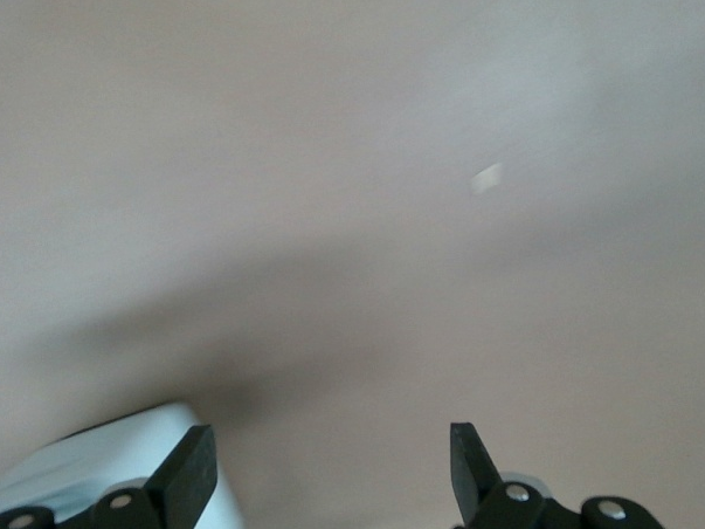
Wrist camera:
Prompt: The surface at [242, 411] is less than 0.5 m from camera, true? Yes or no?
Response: Yes.

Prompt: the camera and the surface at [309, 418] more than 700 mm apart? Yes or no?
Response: No.

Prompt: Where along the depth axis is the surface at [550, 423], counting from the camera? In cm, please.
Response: 37.3

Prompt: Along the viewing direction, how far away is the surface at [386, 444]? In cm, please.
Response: 38.1

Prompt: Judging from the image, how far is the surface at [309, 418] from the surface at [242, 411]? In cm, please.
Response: 5.6

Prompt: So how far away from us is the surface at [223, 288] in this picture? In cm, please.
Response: 36.3

